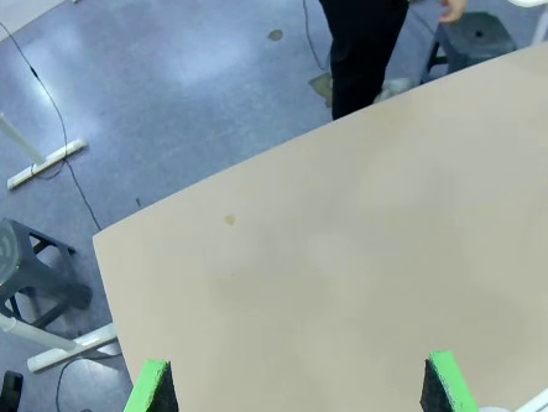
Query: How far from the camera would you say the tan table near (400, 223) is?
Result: 73 centimeters.
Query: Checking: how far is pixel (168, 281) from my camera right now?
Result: 75 centimeters.
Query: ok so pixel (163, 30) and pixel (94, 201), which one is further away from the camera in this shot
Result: Pixel (163, 30).
